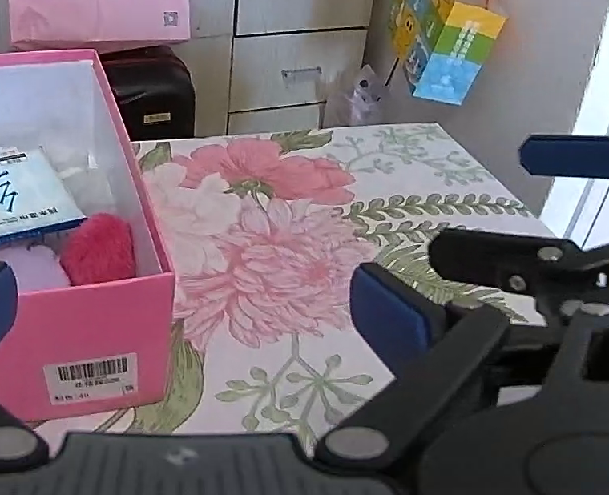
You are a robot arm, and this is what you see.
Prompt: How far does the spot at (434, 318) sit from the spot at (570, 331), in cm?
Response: 2.7 centimeters

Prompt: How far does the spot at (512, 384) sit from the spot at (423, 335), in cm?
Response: 2.1 centimeters

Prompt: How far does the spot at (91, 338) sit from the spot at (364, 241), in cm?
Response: 27.5 centimeters

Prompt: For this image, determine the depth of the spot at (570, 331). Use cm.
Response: 9.4 centimeters

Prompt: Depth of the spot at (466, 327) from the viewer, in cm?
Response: 9.9 centimeters

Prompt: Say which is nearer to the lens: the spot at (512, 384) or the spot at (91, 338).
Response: The spot at (512, 384)

